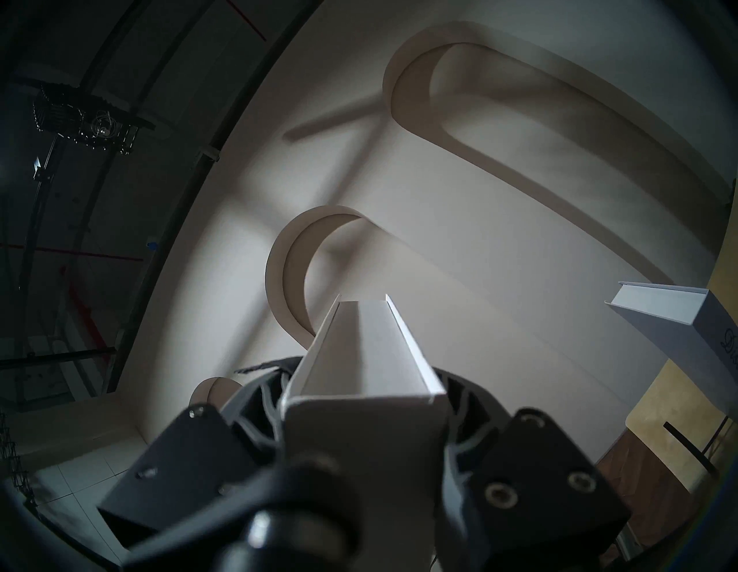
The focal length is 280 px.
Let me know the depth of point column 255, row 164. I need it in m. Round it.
1.73 m.
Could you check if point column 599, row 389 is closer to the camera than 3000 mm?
Yes.
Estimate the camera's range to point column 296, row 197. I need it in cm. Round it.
162 cm.
